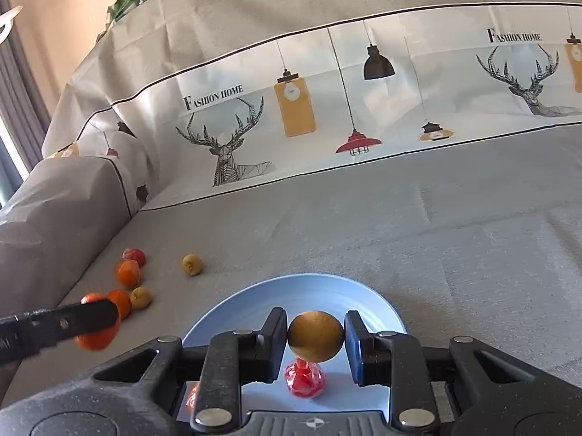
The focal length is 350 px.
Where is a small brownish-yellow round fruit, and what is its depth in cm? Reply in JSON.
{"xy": [315, 331], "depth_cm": 12.9}
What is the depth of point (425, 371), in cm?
7.7
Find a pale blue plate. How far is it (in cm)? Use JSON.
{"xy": [333, 294], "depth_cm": 30.9}
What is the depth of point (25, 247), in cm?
34.9
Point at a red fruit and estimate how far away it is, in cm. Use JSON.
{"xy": [136, 255], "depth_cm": 45.5}
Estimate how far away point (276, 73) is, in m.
0.60
